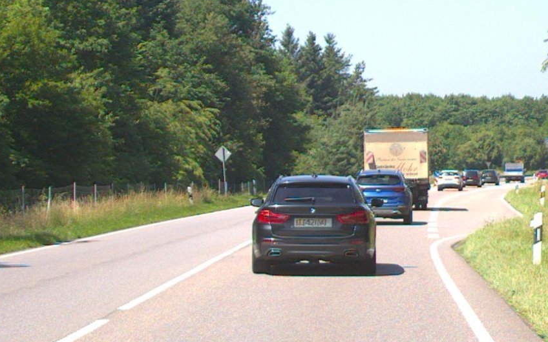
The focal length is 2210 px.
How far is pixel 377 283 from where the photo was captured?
97.7 feet

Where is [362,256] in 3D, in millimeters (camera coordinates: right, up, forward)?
(1264, -1219, 31780)

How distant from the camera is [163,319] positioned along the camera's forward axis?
2270 cm

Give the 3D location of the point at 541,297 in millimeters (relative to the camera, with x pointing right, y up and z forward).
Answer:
(3083, -1449, 25471)

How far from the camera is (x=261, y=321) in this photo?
892 inches

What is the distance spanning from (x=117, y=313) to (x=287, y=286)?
5989 millimetres

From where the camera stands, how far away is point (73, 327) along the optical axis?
70.4 feet

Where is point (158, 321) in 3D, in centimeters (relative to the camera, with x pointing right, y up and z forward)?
(-118, -152, 2261)

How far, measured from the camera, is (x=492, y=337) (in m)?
20.4

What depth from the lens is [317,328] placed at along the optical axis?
21.5 metres

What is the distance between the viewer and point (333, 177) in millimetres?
32344

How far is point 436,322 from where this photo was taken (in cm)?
2243

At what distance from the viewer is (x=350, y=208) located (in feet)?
104
